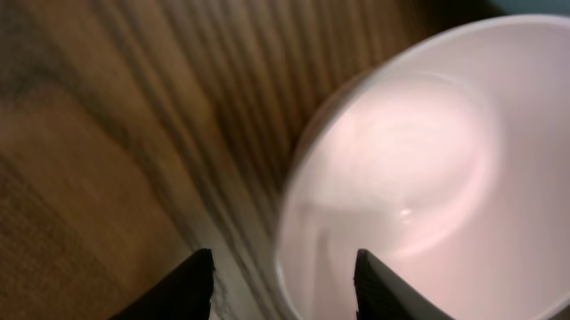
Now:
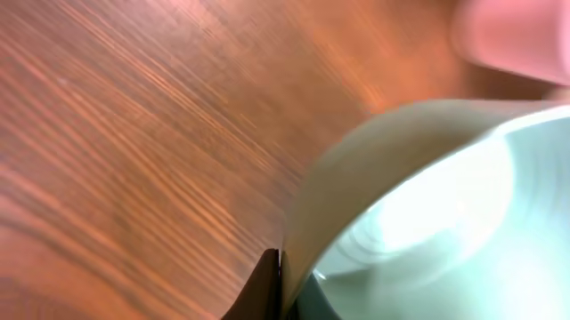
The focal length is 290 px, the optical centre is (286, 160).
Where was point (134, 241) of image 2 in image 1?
[284, 211]
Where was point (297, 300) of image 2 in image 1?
on the gripper
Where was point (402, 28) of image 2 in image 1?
out of view
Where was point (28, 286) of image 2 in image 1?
[76, 232]
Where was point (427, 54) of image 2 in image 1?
out of view
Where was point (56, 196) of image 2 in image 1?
[211, 95]
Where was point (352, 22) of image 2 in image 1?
out of view
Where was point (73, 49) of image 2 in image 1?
out of view
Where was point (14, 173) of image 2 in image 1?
[166, 27]
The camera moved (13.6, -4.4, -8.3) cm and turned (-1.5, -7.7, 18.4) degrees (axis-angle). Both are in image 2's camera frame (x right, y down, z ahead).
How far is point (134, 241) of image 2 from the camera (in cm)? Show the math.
Same point in image 1: (284, 211)
Lens distortion: small
Without the rotation = (284, 211) rotated by (1.5, 7.7, -18.4) degrees = (338, 196)
Disparity in x = 338 - 134 = 204 px
Pixels from centre = 338 - 286 = 52 px
Depth = (focal length · move right - pixels from centre · move ahead) / disparity = (290 · 13.6 - 52 · (-8.3)) / 204 = (3944 - (-431.6)) / 204 = 4375.6 / 204 = 21.4 cm
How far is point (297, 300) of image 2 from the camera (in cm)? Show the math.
Same point in image 1: it moves with the camera, so can't triangulate
Estimated depth ≈ 6.2 cm
